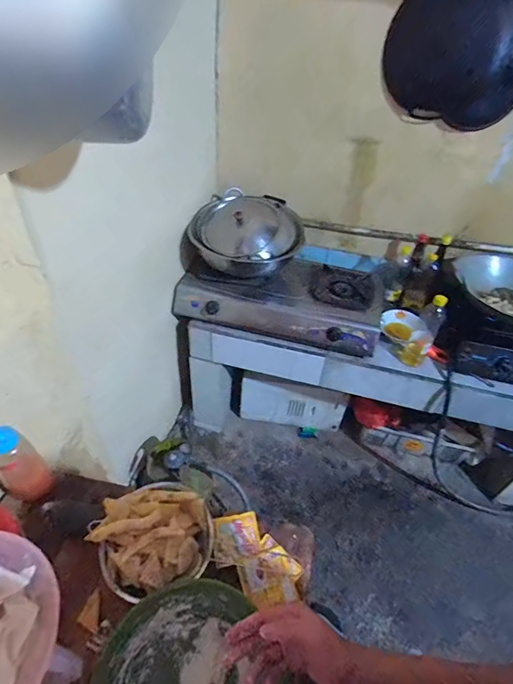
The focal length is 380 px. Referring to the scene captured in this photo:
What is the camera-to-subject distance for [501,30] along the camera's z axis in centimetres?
106.7

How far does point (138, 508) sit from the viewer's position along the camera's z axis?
2.011 ft

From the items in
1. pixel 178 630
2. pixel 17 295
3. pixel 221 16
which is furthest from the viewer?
pixel 221 16

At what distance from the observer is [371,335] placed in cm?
122.2

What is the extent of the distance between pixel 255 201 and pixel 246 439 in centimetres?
95.7

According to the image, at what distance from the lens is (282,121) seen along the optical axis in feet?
5.002

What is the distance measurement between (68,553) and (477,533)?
1.445m

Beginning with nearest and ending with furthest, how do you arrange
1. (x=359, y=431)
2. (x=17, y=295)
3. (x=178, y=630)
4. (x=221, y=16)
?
(x=178, y=630) < (x=17, y=295) < (x=221, y=16) < (x=359, y=431)

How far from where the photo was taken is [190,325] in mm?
1335

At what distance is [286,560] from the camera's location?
0.653 m

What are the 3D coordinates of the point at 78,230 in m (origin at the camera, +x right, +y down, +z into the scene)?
(-0.651, -0.408, 1.401)

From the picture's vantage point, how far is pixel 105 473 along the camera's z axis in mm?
1077

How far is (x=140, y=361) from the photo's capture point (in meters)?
1.646

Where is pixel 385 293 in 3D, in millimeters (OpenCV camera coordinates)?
(479, -179, 1419)

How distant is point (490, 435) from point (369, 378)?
0.553 m

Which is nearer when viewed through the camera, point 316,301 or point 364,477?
point 316,301

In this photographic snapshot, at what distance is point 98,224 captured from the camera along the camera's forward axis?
1390 millimetres

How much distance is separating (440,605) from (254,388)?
3.211ft

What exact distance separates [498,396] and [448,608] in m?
0.732

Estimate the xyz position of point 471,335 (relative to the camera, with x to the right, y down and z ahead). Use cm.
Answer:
(68.5, -2.2, 121.9)

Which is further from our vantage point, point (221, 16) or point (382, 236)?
point (382, 236)

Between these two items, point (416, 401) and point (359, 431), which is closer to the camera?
point (416, 401)

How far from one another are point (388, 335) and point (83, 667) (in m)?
1.158
